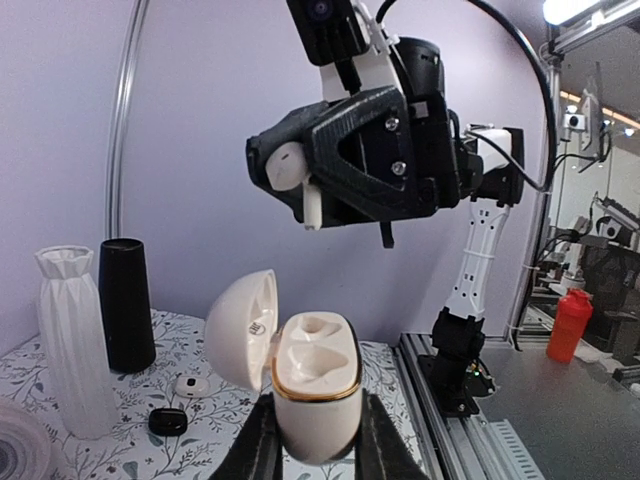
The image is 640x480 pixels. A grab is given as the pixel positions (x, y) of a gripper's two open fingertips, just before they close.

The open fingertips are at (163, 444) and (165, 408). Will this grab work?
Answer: Yes

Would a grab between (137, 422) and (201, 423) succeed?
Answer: Yes

